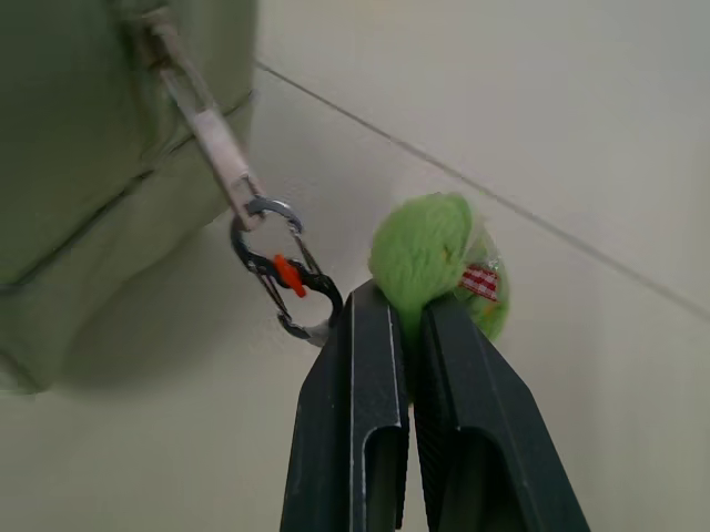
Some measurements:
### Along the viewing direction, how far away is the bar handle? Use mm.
I can't see the bar handle here.

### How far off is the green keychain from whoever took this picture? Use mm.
Somewhere near 81 mm.

